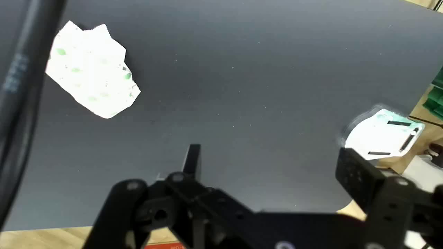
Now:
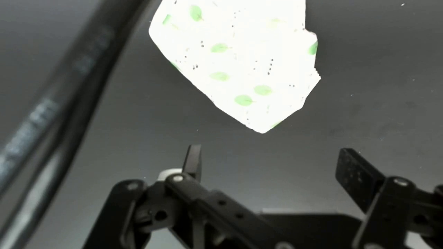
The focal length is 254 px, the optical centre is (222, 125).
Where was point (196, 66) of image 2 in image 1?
[61, 78]
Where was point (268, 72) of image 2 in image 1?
[106, 85]
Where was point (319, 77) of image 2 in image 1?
[140, 91]
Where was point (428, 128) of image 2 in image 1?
[203, 122]
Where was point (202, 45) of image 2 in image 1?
[66, 67]
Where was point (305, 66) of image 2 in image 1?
[125, 84]
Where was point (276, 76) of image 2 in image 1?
[110, 88]
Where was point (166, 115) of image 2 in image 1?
[43, 104]
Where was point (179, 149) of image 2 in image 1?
[52, 127]
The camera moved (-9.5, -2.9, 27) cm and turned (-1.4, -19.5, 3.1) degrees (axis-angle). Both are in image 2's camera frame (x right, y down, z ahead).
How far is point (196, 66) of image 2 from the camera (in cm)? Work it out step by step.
Same point in image 1: (61, 78)
Lens distortion: small
With the camera's turn undone = (61, 78) rotated by (1.4, 19.5, -3.1) degrees = (162, 84)
Shift in x = 162 - 196 = -34 px
Pixels from centre = 162 - 222 = -60 px
Depth = (focal length * move right - pixels from centre * move ahead) / shift = (254 * (-9.5) - (-60) * 27) / (-34) = (-2413 - (-1620)) / (-34) = -793 / (-34) = 23.3 cm
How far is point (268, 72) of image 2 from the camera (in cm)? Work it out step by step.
Same point in image 1: (106, 85)
Lens distortion: small
With the camera's turn undone = (106, 85) rotated by (1.4, 19.5, -3.1) degrees = (197, 86)
Shift in x = 197 - 268 = -71 px
Pixels from centre = 197 - 222 = -25 px
Depth = (focal length * move right - pixels from centre * move ahead) / shift = (254 * (-9.5) - (-25) * 27) / (-71) = (-2413 - (-675)) / (-71) = -1738 / (-71) = 24.5 cm
